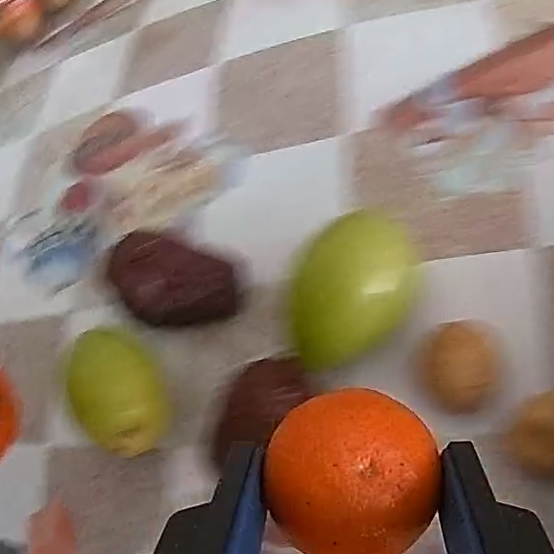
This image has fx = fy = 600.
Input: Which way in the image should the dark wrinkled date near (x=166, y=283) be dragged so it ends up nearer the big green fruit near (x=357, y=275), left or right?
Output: Right
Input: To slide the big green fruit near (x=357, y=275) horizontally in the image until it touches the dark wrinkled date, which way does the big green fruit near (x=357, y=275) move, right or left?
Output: Left
